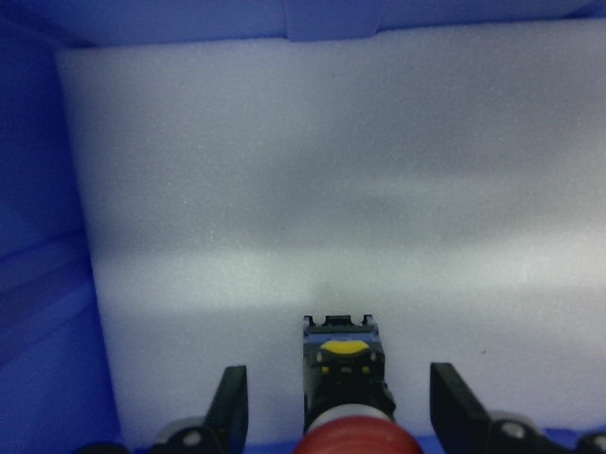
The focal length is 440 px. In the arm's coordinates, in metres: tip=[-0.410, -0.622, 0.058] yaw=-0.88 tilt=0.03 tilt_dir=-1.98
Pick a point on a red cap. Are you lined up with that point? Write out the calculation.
Red cap: at (352, 434)
Where the gripper would land: (337, 386)
Gap right in the picture ≈ 0.001 m
Gap up in the picture ≈ 0.004 m
Picture right, in the arm's axes = (cos(yaw), sin(yaw)) = (cos(-0.88), sin(-0.88)) = (0.637, -0.771)
Picture up, in the arm's axes = (-sin(yaw), cos(yaw)) = (0.771, 0.637)
Move = gap right × picture right + gap up × picture up = 0.001 × (0.637, -0.771) + 0.004 × (0.771, 0.637) = (0.004, 0.002) m
Goal = tip + move = (-0.410, -0.622) + (0.004, 0.002) = (-0.406, -0.620) m
Distance to move = √(0.004² + 0.002²) = 0.004 m
Lined up (within 0.02 m)? 0.004 < 0.02, so yes
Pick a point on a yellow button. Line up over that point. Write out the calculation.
Yellow button: at (339, 347)
Where the gripper would land: (337, 386)
Gap right in the picture ≈ 0.001 m
Gap up in the picture ≈ 0.009 m
Picture right, in the arm's axes = (cos(yaw), sin(yaw)) = (cos(-0.88), sin(-0.88)) = (0.637, -0.771)
Picture up, in the arm's axes = (-sin(yaw), cos(yaw)) = (0.771, 0.637)
Move = gap right × picture right + gap up × picture up = 0.001 × (0.637, -0.771) + 0.009 × (0.771, 0.637) = (0.008, 0.005) m
Goal = tip + move = (-0.410, -0.622) + (0.008, 0.005) = (-0.402, -0.617) m
Distance to move = √(0.008² + 0.005²) = 0.009 m
Lined up before the move (within 0.02 m)? 0.009 < 0.02, so yes
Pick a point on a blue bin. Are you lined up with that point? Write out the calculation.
Blue bin: at (58, 409)
Where the gripper would land: (337, 386)
Gap right in the picture ≈ -0.114 m
Gap up in the picture ≈ -0.015 m
Picture right, in the arm's axes = (cos(yaw), sin(yaw)) = (cos(-0.88), sin(-0.88)) = (0.637, -0.771)
Picture up, in the arm's axes = (-sin(yaw), cos(yaw)) = (0.771, 0.637)
Move = gap right × picture right + gap up × picture up = -0.114 × (0.637, -0.771) + (-0.015) × (0.771, 0.637) = (-0.084, 0.078) m
Goal = tip + move = (-0.410, -0.622) + (-0.084, 0.078) = (-0.494, -0.544) m
Distance to move = √((-0.084)² + 0.078²) = 0.115 m
Lined up (within 0.02 m)? 0.115 ≥ 0.02, so no
